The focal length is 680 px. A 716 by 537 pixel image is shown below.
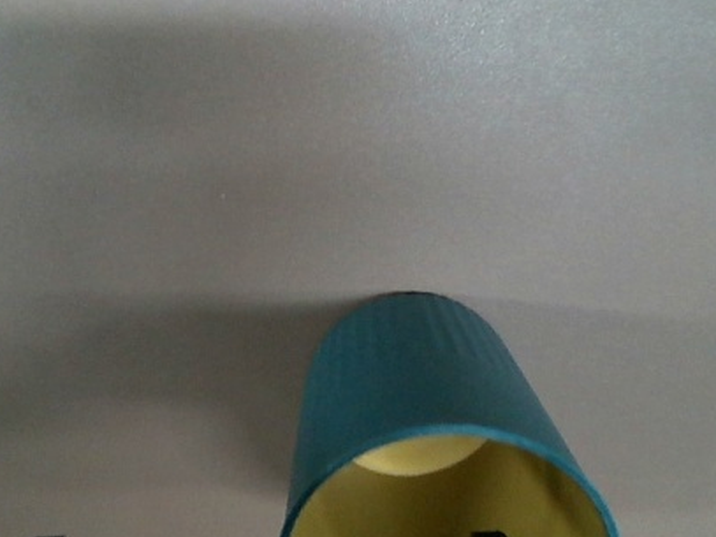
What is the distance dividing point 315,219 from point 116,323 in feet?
0.26

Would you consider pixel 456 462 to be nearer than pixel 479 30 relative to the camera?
No

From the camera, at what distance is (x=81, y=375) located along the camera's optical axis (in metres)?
0.24

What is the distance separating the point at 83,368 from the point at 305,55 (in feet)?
0.44

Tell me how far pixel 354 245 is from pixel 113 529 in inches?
5.90

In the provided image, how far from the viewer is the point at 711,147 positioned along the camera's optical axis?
222mm

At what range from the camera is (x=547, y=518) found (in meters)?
0.20

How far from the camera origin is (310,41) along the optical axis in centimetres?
20.7

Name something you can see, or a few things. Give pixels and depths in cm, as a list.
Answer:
- cup (440, 490): 24.2 cm

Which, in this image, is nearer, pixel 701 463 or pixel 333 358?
pixel 333 358

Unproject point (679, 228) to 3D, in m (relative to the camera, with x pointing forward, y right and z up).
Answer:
(0.230, 0.105, 0.013)

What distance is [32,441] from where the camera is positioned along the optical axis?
246 mm

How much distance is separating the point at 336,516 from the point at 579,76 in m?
0.16

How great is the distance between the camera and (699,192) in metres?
0.23

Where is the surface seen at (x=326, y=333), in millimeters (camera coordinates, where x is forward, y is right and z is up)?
(237, -11, -23)

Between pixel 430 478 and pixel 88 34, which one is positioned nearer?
pixel 88 34

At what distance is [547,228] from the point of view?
0.749 ft

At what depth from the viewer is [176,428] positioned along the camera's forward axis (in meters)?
0.25
